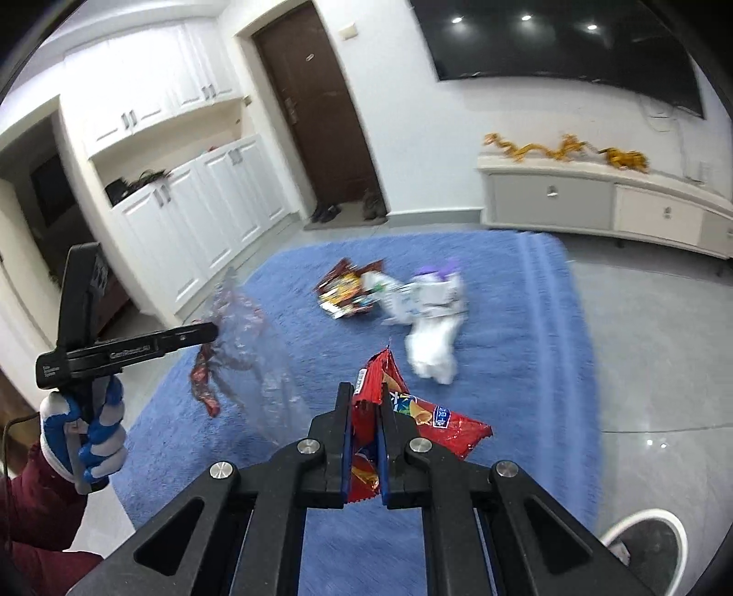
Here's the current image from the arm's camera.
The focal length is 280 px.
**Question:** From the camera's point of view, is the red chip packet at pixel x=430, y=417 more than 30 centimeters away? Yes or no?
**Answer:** No.

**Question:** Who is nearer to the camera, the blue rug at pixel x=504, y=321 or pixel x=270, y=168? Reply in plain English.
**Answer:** The blue rug at pixel x=504, y=321 is closer to the camera.

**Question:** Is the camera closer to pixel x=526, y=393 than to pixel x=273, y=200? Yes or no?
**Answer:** Yes.

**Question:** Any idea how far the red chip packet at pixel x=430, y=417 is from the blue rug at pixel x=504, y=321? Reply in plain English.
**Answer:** My estimate is 19.4 centimeters.

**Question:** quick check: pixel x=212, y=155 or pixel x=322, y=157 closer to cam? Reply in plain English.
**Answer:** It looks like pixel x=212, y=155 is nearer.

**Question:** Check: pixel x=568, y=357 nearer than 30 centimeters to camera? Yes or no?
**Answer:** Yes.

